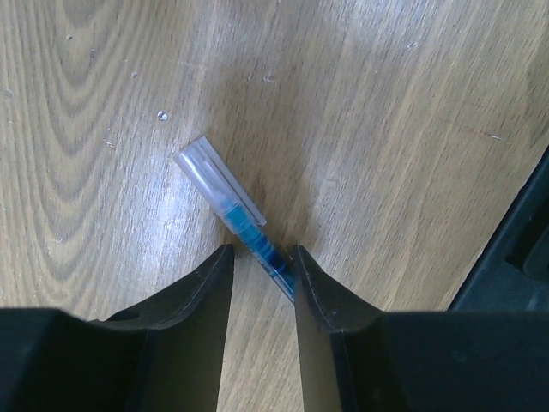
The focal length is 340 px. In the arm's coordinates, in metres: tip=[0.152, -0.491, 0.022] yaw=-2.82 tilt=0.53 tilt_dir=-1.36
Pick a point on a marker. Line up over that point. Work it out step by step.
Marker: pixel (199, 159)
Going straight down, the gripper lands at: (262, 252)
Error right in the picture ≈ -0.024 m
Error up in the picture ≈ 0.042 m
Picture right, in the arm's axes = (cos(yaw), sin(yaw)) = (cos(-2.82), sin(-2.82)) = (-0.949, -0.316)
Picture up, in the arm's axes = (-sin(yaw), cos(yaw)) = (0.316, -0.949)
Move = error right × picture right + error up × picture up = -0.024 × (-0.949, -0.316) + 0.042 × (0.316, -0.949) = (0.036, -0.032) m
New position = tip + move = (0.152, -0.491) + (0.036, -0.032) = (0.188, -0.523) m
Distance to move = √(0.036² + (-0.032)²) = 0.048 m
Lined up already (within 0.02 m)? 0.048 ≥ 0.02, so no
